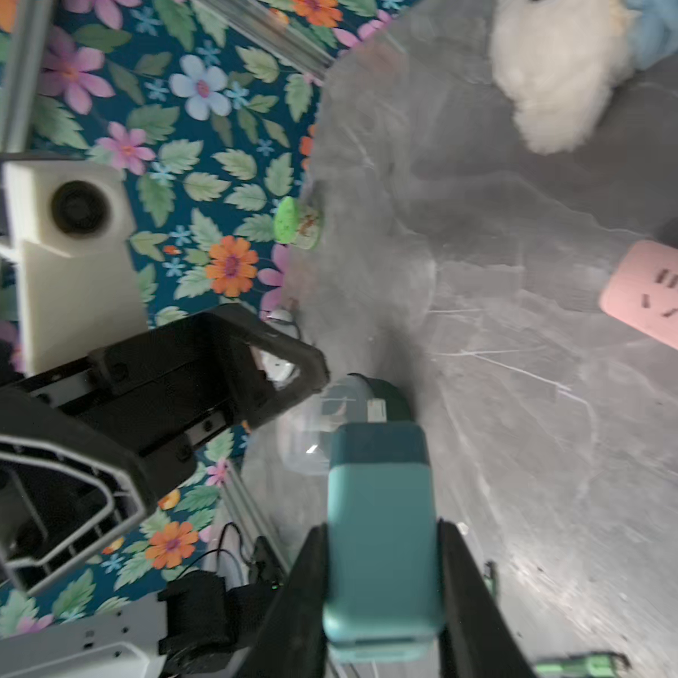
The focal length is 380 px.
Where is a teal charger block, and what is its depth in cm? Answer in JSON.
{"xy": [383, 620], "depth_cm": 6.8}
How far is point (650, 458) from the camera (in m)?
0.223
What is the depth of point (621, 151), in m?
0.262
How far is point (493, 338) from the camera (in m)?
0.321
